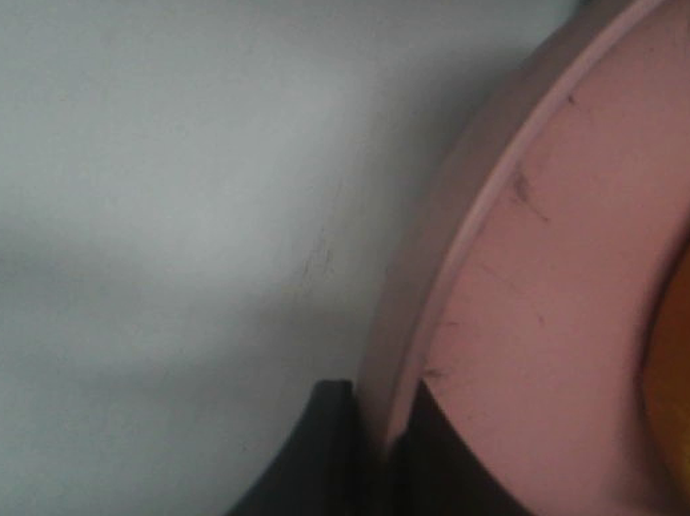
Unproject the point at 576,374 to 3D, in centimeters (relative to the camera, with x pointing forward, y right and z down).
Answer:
(14.8, 5.2, 2.6)

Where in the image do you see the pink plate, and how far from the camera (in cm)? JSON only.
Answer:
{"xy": [580, 229], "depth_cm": 13.9}

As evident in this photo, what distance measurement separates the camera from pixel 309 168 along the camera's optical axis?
181 mm

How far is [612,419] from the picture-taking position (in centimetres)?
15.6

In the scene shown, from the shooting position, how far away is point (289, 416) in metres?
0.196

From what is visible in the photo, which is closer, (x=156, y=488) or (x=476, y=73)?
(x=156, y=488)

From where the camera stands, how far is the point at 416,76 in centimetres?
19.3

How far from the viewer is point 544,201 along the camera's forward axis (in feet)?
0.431

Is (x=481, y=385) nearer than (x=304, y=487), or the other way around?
(x=304, y=487)

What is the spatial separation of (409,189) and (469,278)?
80mm

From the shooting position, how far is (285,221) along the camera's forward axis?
181mm

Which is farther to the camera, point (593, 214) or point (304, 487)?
point (593, 214)

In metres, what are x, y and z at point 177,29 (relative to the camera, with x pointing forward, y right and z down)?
(0.154, -0.038, -0.052)

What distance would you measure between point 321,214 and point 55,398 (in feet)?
0.264

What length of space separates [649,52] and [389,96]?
7.7 cm

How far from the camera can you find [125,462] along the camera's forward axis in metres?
0.171

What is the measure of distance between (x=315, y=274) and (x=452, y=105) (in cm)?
6.7

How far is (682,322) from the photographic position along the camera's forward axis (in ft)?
0.496
